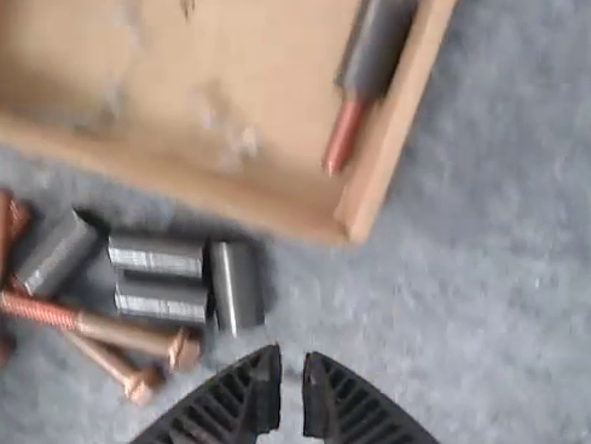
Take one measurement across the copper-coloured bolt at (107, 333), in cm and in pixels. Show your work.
True size ≈ 8.0 cm
Opposite edges: (5, 312), (200, 353)
Size in the image = √((200 − 5)² + (353 − 312)²) = 199 px
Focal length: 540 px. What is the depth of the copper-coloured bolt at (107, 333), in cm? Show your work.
Distance from the camera = focal length × true size / size in the image = 540 × 8.0 / 199 = 21.7 cm
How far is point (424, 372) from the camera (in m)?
0.21
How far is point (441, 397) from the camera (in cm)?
21.7
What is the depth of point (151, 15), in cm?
20.1
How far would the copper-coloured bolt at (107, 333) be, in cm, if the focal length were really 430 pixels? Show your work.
Distance from the camera = focal length × true size / size in the image = 430 × 8.0 / 199 = 17.3 cm
